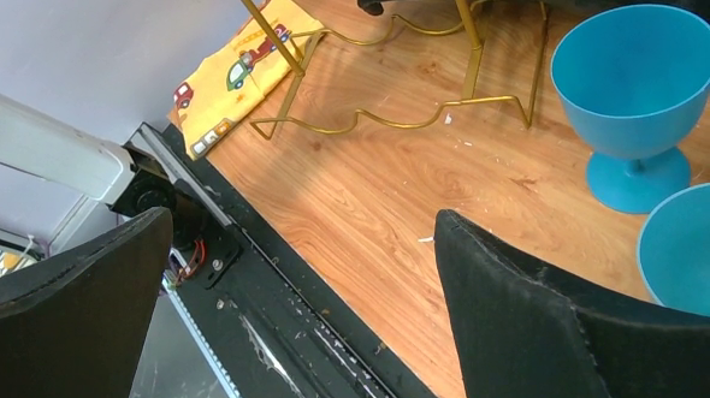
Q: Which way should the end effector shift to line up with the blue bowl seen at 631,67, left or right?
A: Should be right.
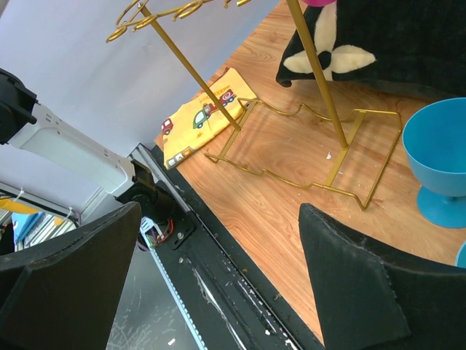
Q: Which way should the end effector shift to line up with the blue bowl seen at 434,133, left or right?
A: Should be right.
